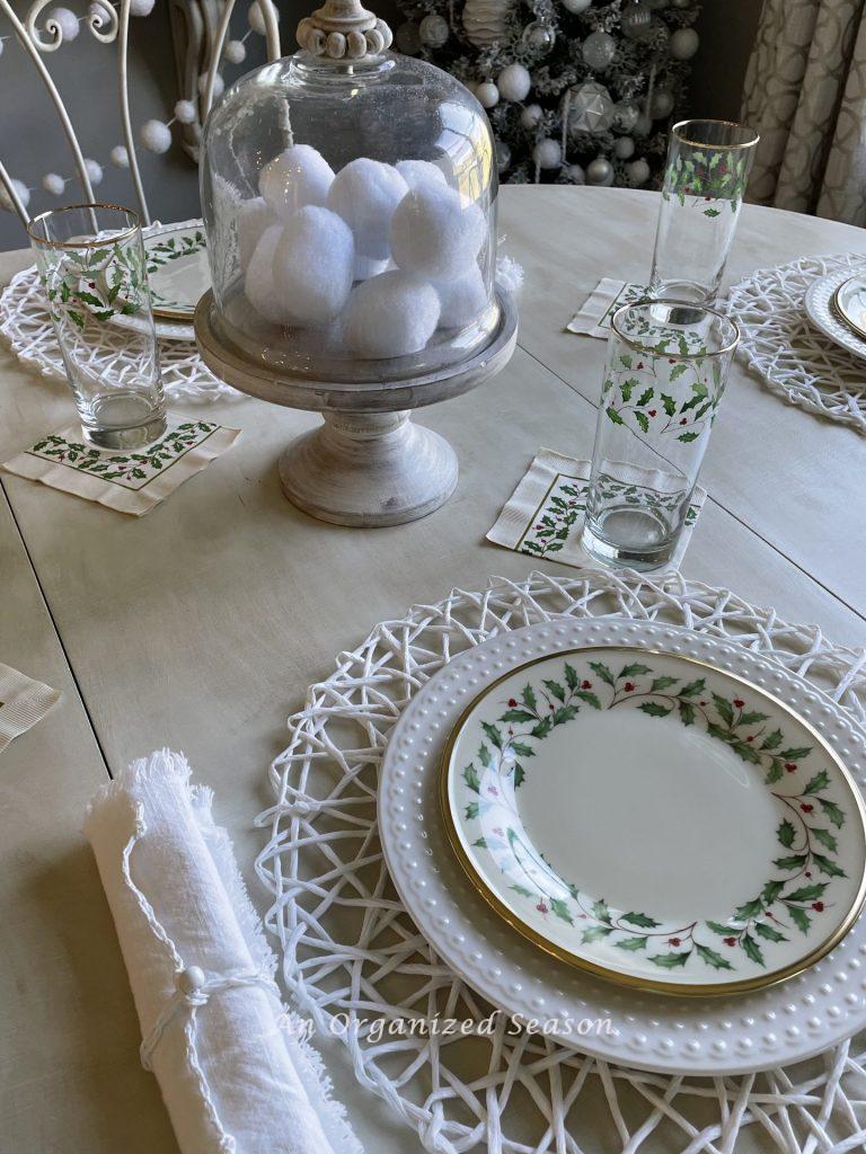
<question>will need to grip the gold rim drinking glass at (x=654, y=427), how wide is it
Answer in cm. Answer in JSON.</question>
<answer>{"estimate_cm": 6.8}</answer>
<question>how long the cake stand pedestal base in real life
Answer in cm. Answer in JSON.</question>
<answer>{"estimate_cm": 11.4}</answer>
<question>Which would need a longer box to fit in, the holly print cloth napkin at (x=566, y=507) or the gold rim drinking glass at (x=654, y=427)? Answer in JSON.</question>
<answer>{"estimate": "gold rim drinking glass"}</answer>
<question>What's the biggest dimension of the white ornament ball at (x=315, y=266), in cm? Answer in JSON.</question>
<answer>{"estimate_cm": 6.8}</answer>
